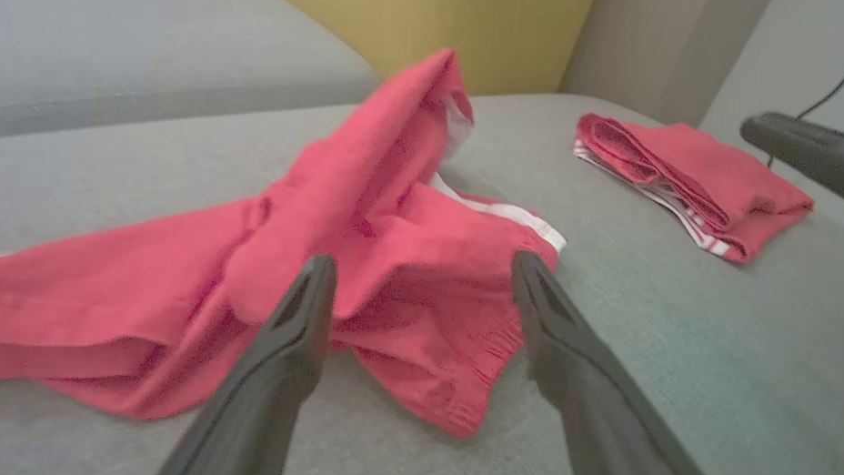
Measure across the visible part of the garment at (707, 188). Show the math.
True size ≈ 17.8 cm
Edges: (600, 115), (774, 235)
Size in pixels = √((774 − 600)² + (235 − 115)²) = 211 px
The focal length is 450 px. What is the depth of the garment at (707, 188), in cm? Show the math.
Distance from the camera = focal length × true size / size in pixels = 450 × 17.8 / 211 = 38.0 cm
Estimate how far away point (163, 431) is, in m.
0.161
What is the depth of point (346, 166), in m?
0.193
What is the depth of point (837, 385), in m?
0.270
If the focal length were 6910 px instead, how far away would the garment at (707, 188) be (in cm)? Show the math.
Distance from the camera = focal length × true size / size in pixels = 6910 × 17.8 / 211 = 582.9 cm
